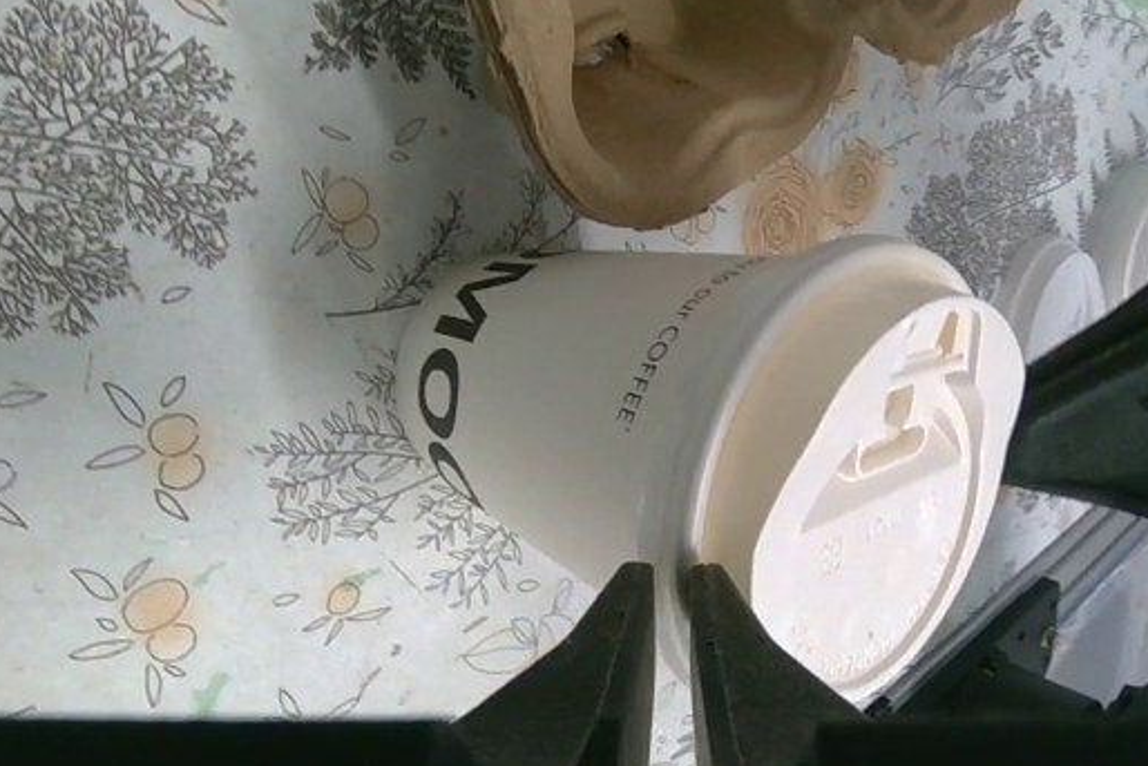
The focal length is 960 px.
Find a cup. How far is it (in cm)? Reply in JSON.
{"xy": [686, 409], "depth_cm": 14.8}
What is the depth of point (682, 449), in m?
0.147
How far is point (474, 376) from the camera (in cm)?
19.6
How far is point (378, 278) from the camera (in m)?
0.219
